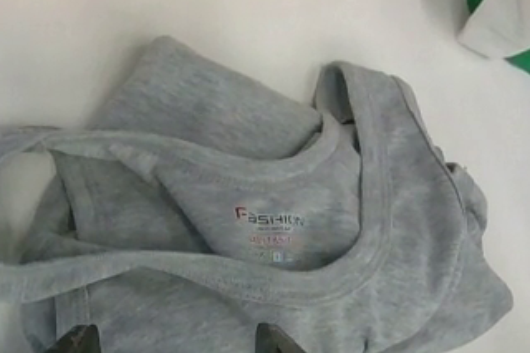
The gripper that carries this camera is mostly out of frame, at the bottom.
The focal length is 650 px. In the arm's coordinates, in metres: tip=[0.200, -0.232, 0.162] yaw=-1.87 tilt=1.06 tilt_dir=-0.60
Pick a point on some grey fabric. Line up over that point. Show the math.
Grey fabric: at (216, 207)
Going straight down, the gripper lands at: (19, 336)
Offset right in the image ≈ 0.070 m
Offset up in the image ≈ 0.054 m
Image right, in the arm's axes = (cos(yaw), sin(yaw)) = (cos(-1.87), sin(-1.87)) = (-0.295, -0.956)
Image up, in the arm's axes = (-sin(yaw), cos(yaw)) = (0.956, -0.295)
Move = offset right · image right + offset up · image up = 0.070 · (-0.295, -0.956) + 0.054 · (0.956, -0.295) = (0.031, -0.083) m
Target = tip + move = (0.200, -0.232) + (0.031, -0.083) = (0.231, -0.315) m
Length of the move = √(0.031² + (-0.083)²) = 0.089 m
Already lined up (within 0.02 m)? 0.089 ≥ 0.02, so no
